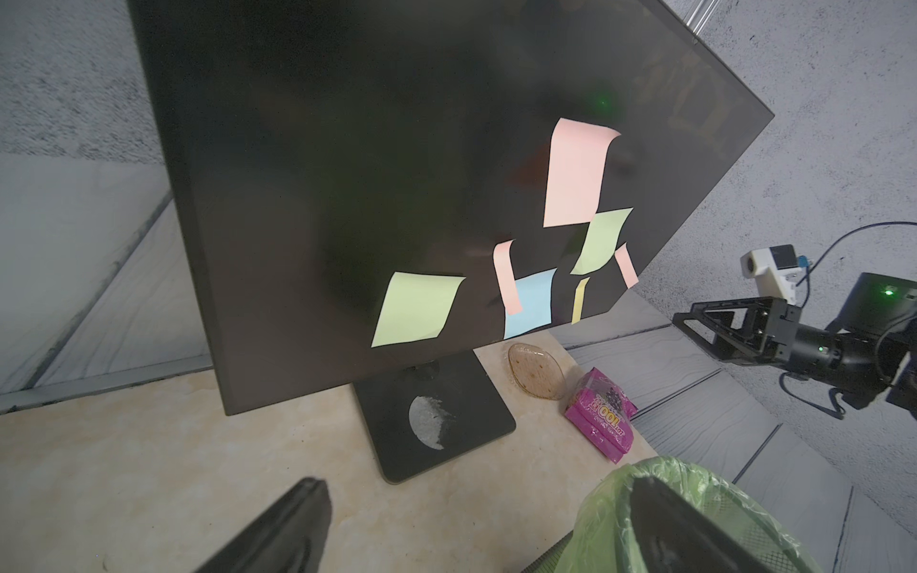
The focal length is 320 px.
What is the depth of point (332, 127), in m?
0.165
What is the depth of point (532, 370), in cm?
69.6
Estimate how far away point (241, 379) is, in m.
0.251
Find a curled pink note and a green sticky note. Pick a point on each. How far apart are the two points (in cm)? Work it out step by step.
Curled pink note: at (501, 251), depth ≈ 31.1 cm
Green sticky note: at (418, 295), depth ≈ 29.4 cm
Gap in the image plane ≈ 8.7 cm
Depth gap = 31.1 − 29.4 = 1.7 cm
Straight-line distance = √(gap in the image plane² + depth gap²) = √(8.7² + 1.7²) = 8.9 cm
